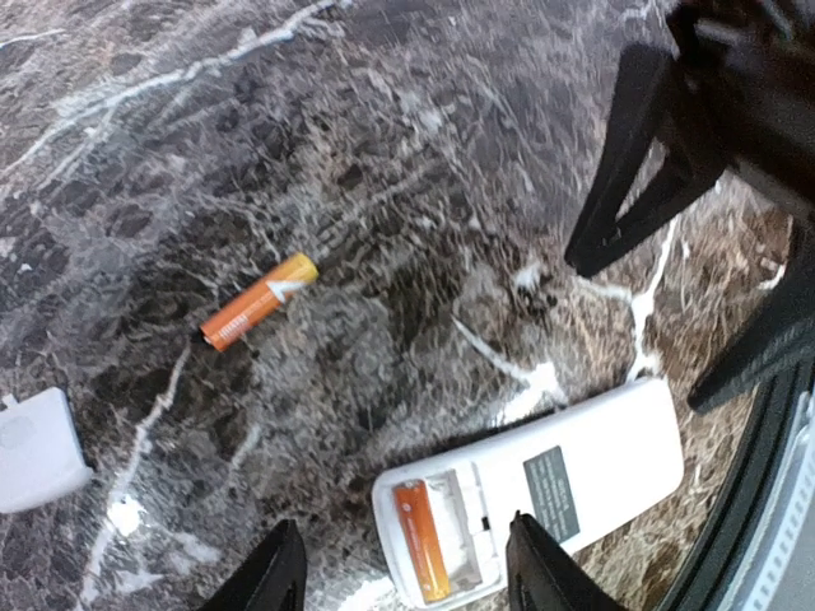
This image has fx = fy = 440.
In the gripper frame, the vertical correction needed to align with the battery located at (296,273) is 3.9 centimeters up.
Compared with the fingertips, the battery located at (296,273) sits off to the side by 3.6 centimeters to the left.
The remaining forward travel before the fingers are even with the battery located at (296,273) is 7.2 centimeters.
In the pointing direction, the distance still to close between the jaws and the small white square cover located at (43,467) is 1.4 centimeters.
